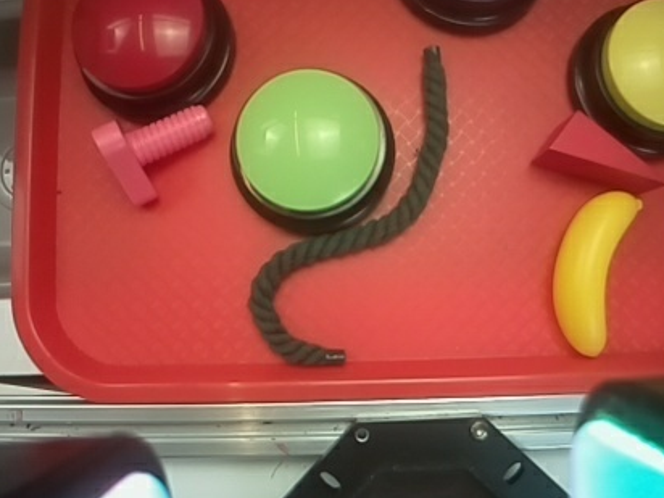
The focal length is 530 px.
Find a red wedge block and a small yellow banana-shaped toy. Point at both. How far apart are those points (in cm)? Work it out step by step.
Red wedge block: pixel (592, 155), depth ≈ 26.3 cm
Small yellow banana-shaped toy: pixel (595, 273), depth ≈ 26.6 cm
Difference in the image plane ≈ 5.9 cm
Depth difference = 26.6 - 26.3 = 0.3 cm
Straight-line distance = √(difference in the image plane² + depth difference²) = √(5.9² + 0.3²) = 5.9 cm
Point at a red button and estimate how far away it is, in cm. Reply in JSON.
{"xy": [144, 26], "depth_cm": 25.7}
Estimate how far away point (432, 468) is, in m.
0.260
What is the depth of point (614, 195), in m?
0.276
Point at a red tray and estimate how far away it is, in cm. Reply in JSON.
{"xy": [389, 350], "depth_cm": 28.6}
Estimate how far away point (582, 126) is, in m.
0.264
